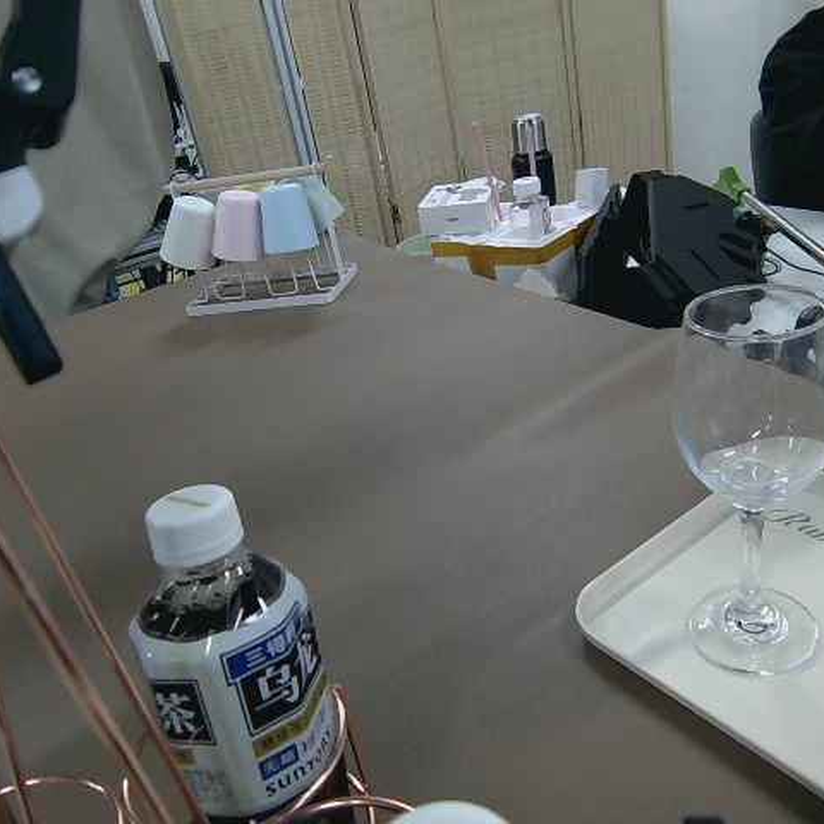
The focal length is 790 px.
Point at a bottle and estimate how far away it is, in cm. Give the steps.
Pixel: (222, 636)
Edges: (148, 679), (310, 622)
Size in the image = sqrt((310 - 148)^2 + (679 - 622)^2) = 172 px
Actual size: about 5.7 cm
Depth = focal length * actual size / size in the image = 790 * 5.7 / 172 = 26.2 cm
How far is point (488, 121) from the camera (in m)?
2.205
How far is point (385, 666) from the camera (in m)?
0.480
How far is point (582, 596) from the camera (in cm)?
48.4
